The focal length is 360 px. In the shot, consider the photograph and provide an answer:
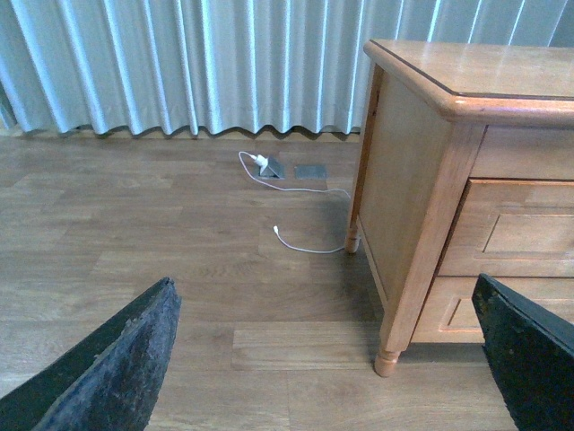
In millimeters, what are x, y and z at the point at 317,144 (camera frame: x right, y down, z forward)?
(142, -346, 1623)

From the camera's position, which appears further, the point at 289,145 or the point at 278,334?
the point at 289,145

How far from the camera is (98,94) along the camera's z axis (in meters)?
1.49

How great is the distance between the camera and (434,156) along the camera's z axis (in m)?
0.41

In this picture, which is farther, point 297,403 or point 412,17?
point 412,17

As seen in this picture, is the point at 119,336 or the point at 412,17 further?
the point at 412,17

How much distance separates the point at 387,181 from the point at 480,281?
21.32 inches

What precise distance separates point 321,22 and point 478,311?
1515mm

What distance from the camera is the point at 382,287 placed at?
0.66 metres

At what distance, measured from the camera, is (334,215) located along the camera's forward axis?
3.723 feet

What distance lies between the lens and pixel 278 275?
0.90 meters

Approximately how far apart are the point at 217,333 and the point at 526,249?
1.864 ft

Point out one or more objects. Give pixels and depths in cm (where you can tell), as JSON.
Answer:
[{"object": "curtain", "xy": [180, 63], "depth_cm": 142.8}, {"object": "white cable", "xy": [309, 251]}]

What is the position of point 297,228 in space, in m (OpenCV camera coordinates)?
(0.032, 0.023, 1.065)

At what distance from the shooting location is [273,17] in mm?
1376

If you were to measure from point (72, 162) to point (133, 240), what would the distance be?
60.8cm

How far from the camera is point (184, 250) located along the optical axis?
958 millimetres

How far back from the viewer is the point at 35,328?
73.7 cm
